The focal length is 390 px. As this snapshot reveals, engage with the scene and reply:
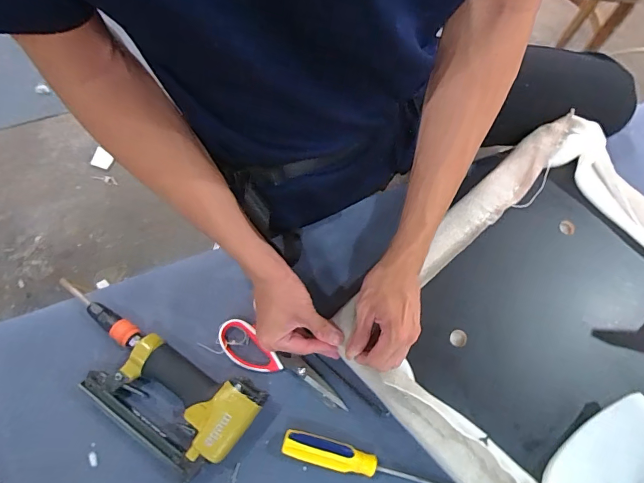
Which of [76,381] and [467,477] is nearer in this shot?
[467,477]

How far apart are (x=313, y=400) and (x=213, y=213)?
267mm

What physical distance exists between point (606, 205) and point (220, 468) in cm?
60.4

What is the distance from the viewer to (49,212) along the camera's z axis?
1440 mm

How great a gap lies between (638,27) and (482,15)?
7.586 ft

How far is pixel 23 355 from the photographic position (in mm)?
520

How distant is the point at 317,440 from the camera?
458 mm

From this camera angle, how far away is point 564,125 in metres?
0.554

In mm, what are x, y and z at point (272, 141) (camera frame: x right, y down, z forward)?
(-45, -89, 368)

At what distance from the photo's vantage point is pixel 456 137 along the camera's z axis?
37.7cm

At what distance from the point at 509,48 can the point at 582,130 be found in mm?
303

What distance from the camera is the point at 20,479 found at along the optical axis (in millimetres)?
450

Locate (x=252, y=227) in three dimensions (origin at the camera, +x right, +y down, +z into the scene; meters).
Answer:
(-0.074, -0.013, 0.424)

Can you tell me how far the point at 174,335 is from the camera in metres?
0.511

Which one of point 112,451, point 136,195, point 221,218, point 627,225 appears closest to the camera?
point 221,218

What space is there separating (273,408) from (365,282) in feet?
0.661

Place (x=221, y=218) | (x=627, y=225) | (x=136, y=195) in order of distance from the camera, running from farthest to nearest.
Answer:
(x=136, y=195) > (x=627, y=225) > (x=221, y=218)

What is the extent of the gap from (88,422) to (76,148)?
1.324m

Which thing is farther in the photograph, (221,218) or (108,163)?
(108,163)

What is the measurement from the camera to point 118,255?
1.355 m

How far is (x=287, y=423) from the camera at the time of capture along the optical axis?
47.9 cm

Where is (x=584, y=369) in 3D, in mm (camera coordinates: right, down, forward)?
(322, 158, 469)
